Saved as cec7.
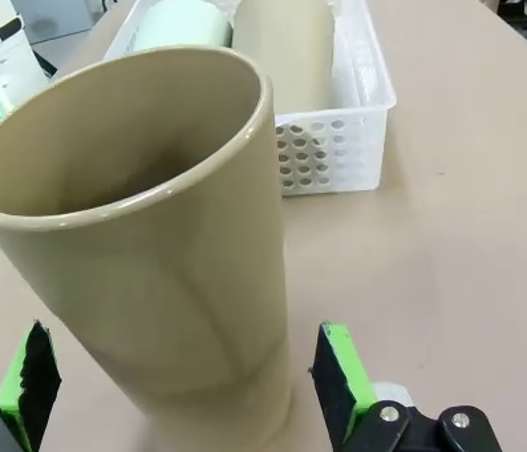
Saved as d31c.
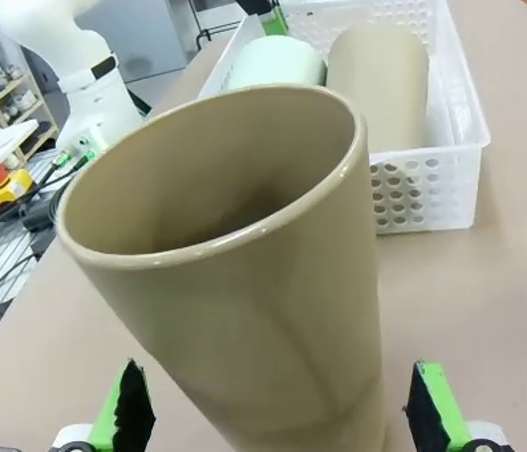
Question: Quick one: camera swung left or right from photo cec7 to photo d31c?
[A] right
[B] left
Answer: B

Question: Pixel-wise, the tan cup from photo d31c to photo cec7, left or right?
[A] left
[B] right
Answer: A

